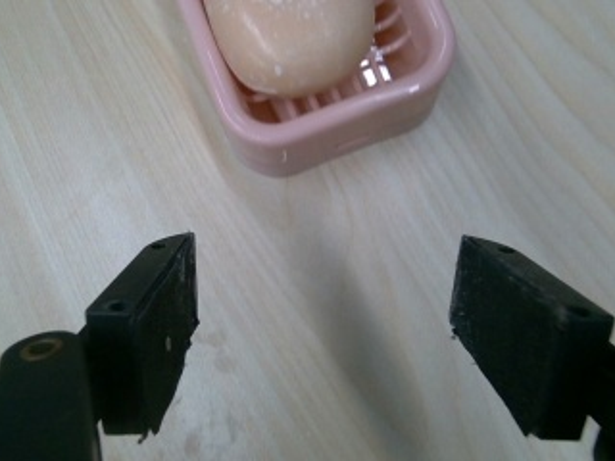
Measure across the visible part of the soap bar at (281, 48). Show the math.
Real span ≈ 5.0 cm
Endpoints: (220, 48), (368, 48)
Span in the image = 368 - 220 = 148 px
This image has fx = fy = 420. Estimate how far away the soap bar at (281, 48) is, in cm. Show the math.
Distance from the camera = focal length * real span / span in the image = 420 * 5.0 / 148 = 14.2 cm
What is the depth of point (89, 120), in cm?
18.1
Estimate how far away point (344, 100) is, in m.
0.141
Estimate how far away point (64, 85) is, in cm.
18.4
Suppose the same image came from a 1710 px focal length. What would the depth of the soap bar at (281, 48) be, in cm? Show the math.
Distance from the camera = focal length * real span / span in the image = 1710 * 5.0 / 148 = 57.8 cm
